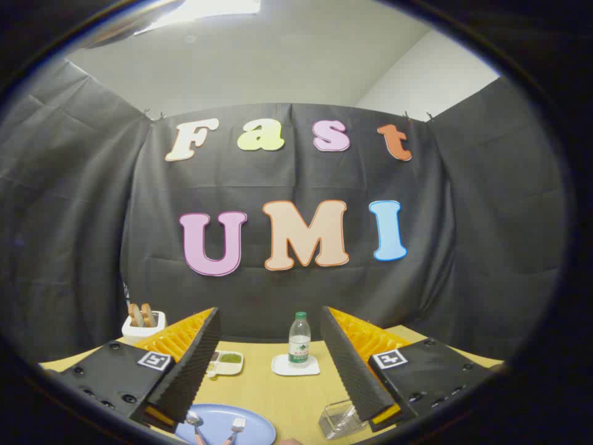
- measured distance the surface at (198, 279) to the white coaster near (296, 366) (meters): 0.550
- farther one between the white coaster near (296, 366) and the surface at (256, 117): surface at (256, 117)
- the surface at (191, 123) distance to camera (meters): 0.997
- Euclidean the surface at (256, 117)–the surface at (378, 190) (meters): 0.817
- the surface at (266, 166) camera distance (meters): 0.923
